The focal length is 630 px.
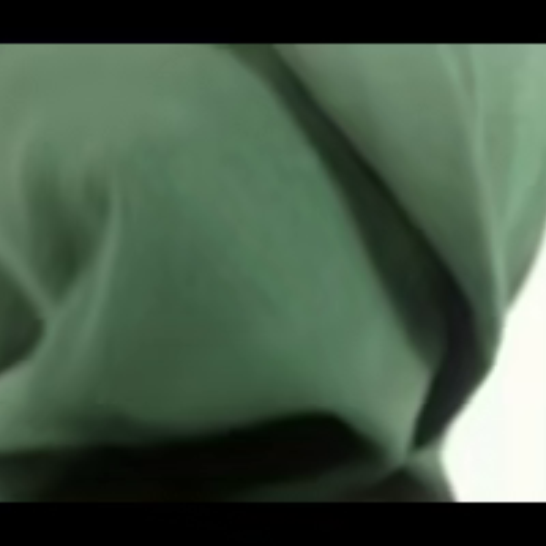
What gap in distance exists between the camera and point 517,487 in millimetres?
222

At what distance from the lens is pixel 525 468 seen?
0.225 meters

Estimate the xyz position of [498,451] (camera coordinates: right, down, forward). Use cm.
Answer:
(8.0, 6.4, 22.7)

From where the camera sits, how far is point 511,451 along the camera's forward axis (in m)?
0.227

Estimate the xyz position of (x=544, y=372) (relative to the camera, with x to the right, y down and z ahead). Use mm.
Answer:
(100, 37, 237)

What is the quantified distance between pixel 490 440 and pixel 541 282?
62 mm

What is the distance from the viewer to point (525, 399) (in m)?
0.237

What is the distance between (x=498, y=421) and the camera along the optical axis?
23.1 centimetres

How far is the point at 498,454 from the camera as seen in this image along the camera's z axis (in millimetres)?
227

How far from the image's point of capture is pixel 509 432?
22.9 centimetres

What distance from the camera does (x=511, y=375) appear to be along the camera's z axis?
0.781 feet

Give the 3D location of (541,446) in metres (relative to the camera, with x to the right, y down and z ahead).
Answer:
(0.096, 0.062, 0.227)

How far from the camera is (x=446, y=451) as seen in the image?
8.73 inches
